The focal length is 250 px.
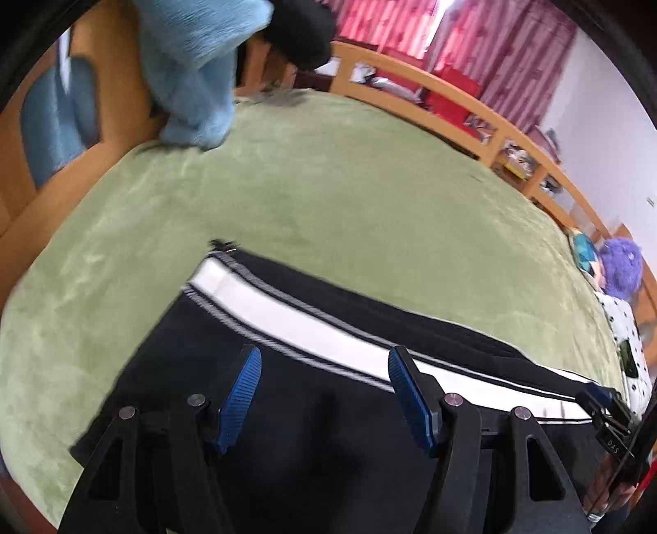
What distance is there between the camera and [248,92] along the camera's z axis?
0.582 metres

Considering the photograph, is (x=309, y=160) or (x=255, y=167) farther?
(x=309, y=160)

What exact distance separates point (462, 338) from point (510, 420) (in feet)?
0.619

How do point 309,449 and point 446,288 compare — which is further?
point 446,288

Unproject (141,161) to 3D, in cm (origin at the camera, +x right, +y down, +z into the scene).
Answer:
(-29.9, -20.3, 29.4)

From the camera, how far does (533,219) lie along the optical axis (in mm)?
695

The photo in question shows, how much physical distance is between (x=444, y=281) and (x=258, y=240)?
244 mm

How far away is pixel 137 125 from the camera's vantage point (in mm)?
279

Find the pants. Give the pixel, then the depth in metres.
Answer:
[312, 415], 0.150 metres

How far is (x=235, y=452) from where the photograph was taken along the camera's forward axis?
0.397 ft

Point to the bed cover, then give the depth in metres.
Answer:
[329,197], 0.357 metres

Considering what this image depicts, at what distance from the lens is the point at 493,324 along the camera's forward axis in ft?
0.978

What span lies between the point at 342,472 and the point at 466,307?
0.856 ft

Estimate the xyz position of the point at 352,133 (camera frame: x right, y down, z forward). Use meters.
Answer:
(0.071, -0.401, 0.578)

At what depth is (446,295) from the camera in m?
0.301

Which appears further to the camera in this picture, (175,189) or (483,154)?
(483,154)

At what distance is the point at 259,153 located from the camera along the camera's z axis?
0.395m

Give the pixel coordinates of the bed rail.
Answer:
(485, 123)

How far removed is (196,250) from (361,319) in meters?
0.179

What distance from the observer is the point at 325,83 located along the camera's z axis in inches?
48.34
